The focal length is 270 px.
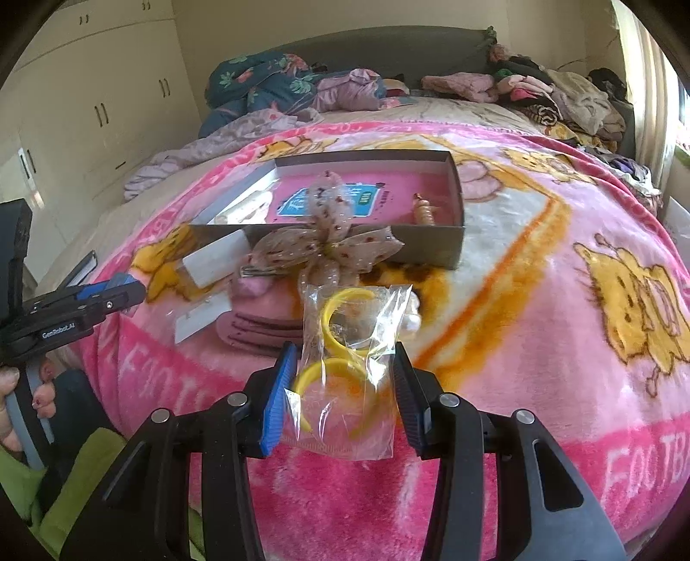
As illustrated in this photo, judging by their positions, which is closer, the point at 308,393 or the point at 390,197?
the point at 308,393

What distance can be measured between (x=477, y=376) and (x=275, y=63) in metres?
1.61

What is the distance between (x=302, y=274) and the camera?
0.20 m

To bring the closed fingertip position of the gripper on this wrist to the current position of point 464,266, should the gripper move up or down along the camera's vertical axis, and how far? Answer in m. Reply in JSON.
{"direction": "up", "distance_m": 0.052}

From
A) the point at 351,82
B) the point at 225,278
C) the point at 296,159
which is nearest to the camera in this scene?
the point at 225,278

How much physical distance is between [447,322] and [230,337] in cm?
16.3

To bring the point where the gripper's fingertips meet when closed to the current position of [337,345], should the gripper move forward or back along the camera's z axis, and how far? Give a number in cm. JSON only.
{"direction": "back", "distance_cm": 2.1}

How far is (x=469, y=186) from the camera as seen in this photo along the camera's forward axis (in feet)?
1.06

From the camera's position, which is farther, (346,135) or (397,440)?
(346,135)

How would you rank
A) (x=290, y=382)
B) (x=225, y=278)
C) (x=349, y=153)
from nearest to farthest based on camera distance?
(x=290, y=382) → (x=225, y=278) → (x=349, y=153)

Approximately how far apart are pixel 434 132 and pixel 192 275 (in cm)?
63.3

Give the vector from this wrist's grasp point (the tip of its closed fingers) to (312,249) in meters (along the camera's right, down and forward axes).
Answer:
(-0.025, -0.063, 0.074)

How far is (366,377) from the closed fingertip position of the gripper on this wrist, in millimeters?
28

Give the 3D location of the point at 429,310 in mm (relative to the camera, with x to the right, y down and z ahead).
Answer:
(66, 20, 192)

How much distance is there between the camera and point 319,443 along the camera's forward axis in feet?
0.31

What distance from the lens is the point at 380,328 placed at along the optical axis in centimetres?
11.8

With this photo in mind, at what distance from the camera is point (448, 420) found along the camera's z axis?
65 mm

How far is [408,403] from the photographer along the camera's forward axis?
0.08 meters

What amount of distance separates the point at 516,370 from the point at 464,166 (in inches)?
14.22

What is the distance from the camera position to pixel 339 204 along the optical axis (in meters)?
0.19

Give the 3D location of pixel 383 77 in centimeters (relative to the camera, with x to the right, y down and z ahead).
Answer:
(30.6, -152.9, 150.7)

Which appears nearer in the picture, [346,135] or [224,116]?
[346,135]

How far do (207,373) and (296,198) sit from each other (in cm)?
25.8

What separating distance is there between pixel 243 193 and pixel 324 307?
31.9 centimetres

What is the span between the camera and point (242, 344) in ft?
0.62

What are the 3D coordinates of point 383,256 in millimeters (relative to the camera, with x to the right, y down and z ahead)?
(31, -20, 202)

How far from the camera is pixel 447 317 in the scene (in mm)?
184
